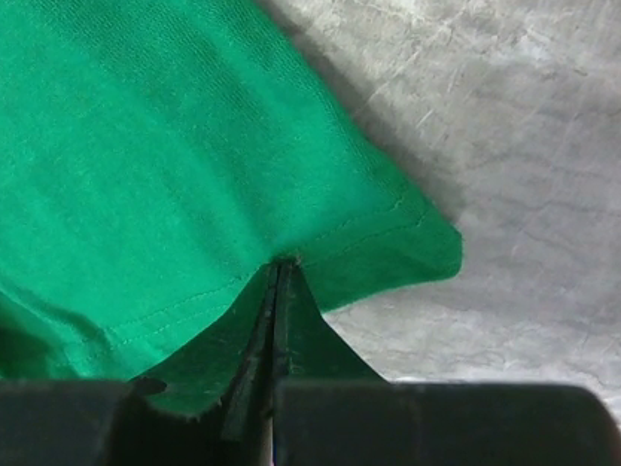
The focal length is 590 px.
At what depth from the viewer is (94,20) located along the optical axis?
111 millimetres

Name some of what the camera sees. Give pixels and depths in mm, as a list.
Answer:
- green t-shirt [66, 104]: 129 mm

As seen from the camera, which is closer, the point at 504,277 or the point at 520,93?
the point at 520,93

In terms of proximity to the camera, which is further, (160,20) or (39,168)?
(39,168)

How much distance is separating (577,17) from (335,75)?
4.3 cm

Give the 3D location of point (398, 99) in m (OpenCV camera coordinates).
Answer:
(0.017, -0.026, 0.112)

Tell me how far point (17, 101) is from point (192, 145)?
0.043 m

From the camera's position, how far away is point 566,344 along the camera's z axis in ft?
0.490

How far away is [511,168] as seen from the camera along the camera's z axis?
11.7 centimetres

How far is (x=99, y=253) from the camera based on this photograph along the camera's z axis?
0.163 meters

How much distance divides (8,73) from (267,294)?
0.075 m

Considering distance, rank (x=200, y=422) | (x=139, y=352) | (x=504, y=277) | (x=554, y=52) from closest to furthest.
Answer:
(x=200, y=422) → (x=554, y=52) → (x=504, y=277) → (x=139, y=352)

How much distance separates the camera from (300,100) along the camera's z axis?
0.113 m

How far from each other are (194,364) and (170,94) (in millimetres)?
60

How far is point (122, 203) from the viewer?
0.147 meters

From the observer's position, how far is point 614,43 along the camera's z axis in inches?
3.80

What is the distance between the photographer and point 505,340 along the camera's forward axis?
0.153 m

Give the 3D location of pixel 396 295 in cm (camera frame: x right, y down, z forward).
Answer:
(2.2, 1.6, 15.0)
